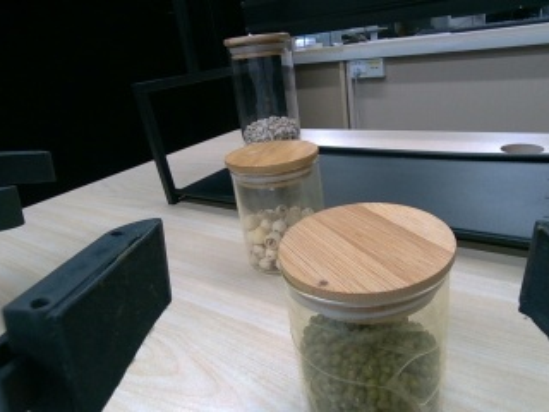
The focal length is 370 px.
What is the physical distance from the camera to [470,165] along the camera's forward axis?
0.450 m

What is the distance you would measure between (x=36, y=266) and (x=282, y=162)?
0.269 meters

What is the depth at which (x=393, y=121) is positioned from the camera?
6.744 feet

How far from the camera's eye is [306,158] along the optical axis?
27.0 cm

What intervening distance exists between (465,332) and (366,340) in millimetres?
113

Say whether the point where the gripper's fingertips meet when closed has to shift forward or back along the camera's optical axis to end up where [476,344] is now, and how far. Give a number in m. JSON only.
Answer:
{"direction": "forward", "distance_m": 0.087}

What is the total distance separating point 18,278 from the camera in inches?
13.99

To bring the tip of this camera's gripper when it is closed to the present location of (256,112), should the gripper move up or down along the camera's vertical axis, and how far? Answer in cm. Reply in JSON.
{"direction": "up", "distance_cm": 10.8}

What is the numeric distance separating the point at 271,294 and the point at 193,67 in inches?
12.82

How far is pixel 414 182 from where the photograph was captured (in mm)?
422

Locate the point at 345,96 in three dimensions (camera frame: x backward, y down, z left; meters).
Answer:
(-2.146, -0.634, -0.417)

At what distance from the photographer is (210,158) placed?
2.227 feet

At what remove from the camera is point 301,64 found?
225.0cm

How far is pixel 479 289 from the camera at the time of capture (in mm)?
242

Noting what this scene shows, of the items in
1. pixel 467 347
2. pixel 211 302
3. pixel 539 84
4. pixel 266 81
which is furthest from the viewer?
pixel 539 84

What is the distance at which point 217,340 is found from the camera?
0.240 m

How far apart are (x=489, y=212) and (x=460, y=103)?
5.670 ft

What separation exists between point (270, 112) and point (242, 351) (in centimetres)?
25.7

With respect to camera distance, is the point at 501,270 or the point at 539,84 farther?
the point at 539,84

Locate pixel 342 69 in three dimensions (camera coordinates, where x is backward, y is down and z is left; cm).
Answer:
(-209.0, -77.4, -38.7)

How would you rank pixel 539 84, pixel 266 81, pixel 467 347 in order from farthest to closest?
pixel 539 84
pixel 266 81
pixel 467 347

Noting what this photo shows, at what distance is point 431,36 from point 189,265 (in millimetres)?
1879

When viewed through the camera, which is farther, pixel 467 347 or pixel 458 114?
pixel 458 114

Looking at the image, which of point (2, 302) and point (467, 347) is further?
point (2, 302)

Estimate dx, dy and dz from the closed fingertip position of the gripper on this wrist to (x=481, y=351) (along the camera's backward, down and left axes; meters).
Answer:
(-0.082, 0.073, -0.093)

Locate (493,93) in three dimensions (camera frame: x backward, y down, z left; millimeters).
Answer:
(-1699, -541, -1051)

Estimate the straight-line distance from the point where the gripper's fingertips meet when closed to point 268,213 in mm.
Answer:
173
